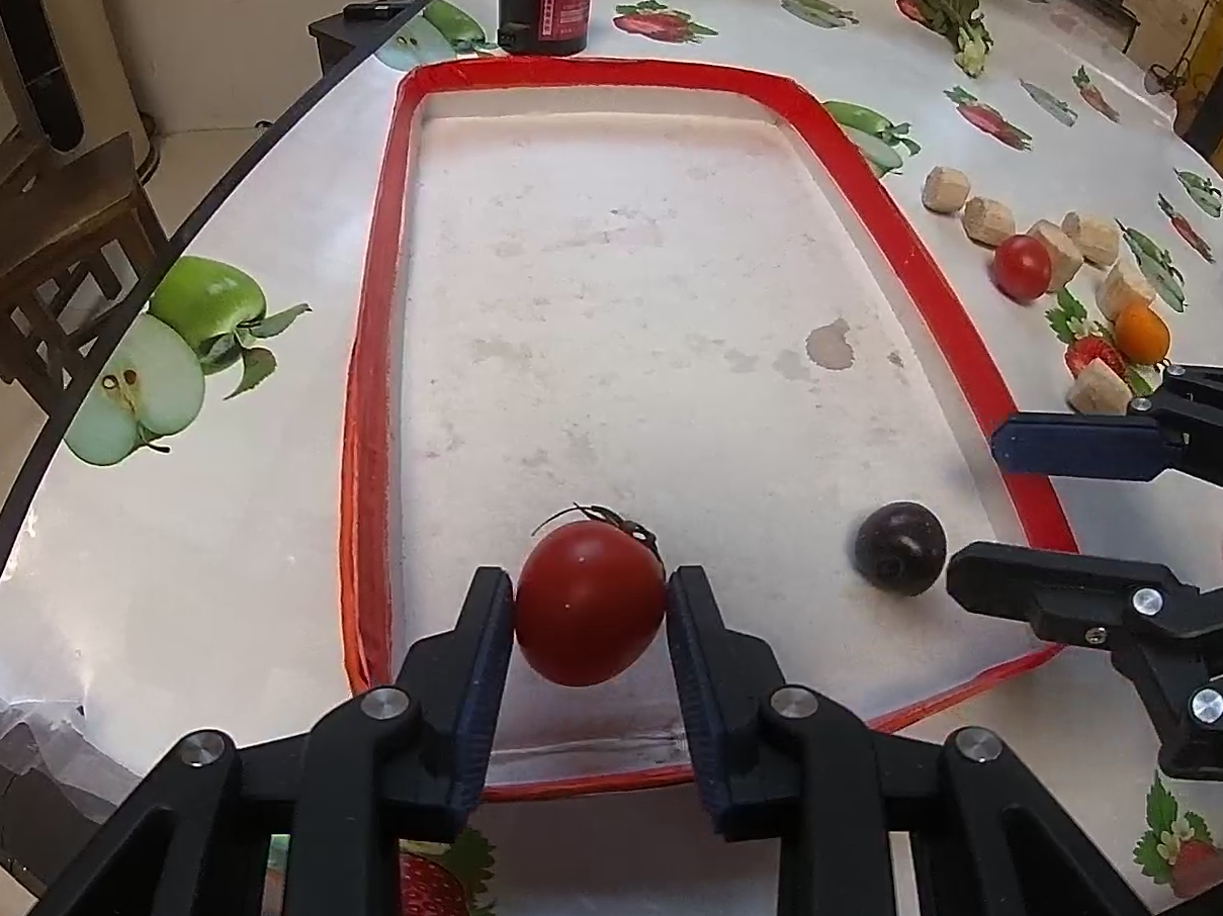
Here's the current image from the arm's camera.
Held up as a printed transparency and seen from its reverse side, which side of the dark round plum would the red tomato at pixel (x=588, y=585) be on, right or left?
right
In a copy of this image mirrored left-to-right, is the dark round plum to the right or left of the red tomato at pixel (x=588, y=585)?
left
